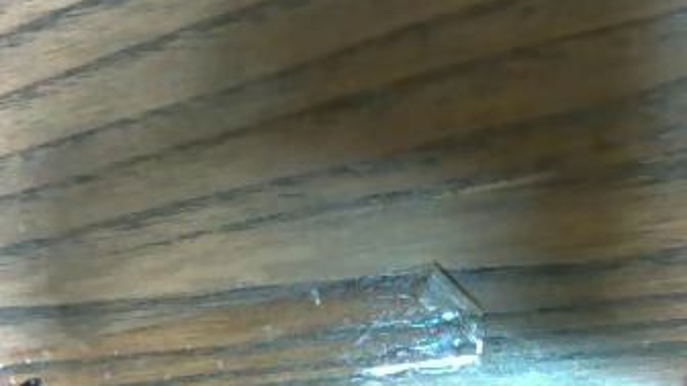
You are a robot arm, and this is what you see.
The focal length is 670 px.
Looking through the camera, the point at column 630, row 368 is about 9.5 cm away.
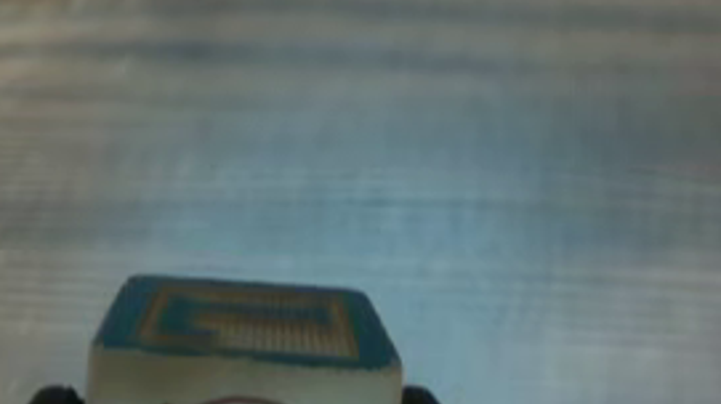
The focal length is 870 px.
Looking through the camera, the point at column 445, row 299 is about 18.6 cm away.
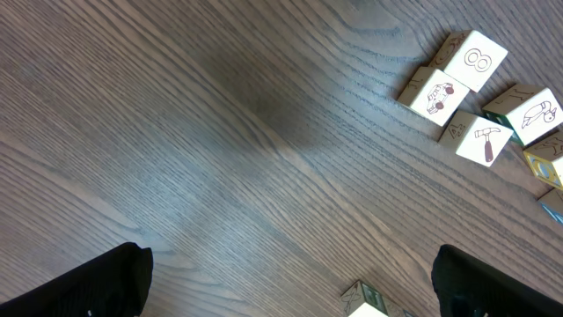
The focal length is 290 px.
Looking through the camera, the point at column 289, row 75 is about 22.6 cm away.
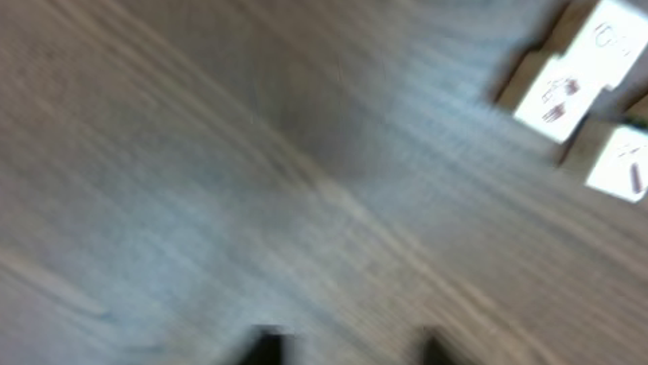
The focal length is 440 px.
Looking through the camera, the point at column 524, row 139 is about 23.2 cm away.
